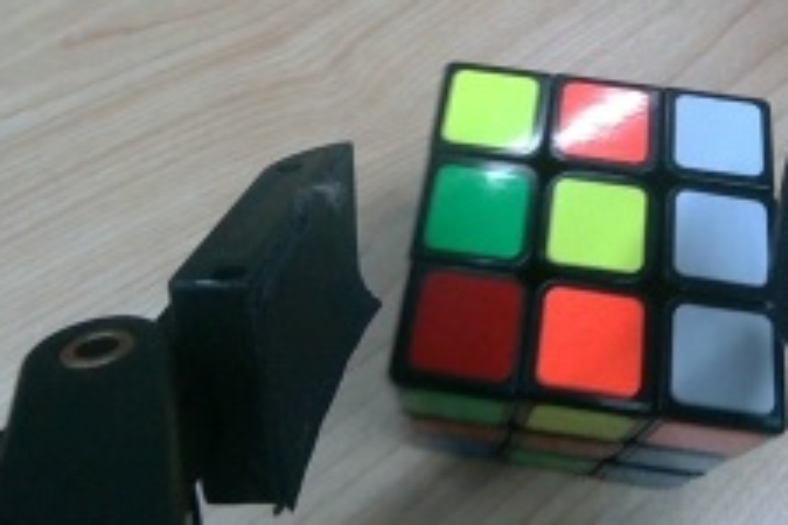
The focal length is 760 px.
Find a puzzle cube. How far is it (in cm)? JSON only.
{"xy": [586, 260], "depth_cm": 11.3}
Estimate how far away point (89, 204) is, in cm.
17.6
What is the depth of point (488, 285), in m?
0.111
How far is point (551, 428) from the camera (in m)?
0.116
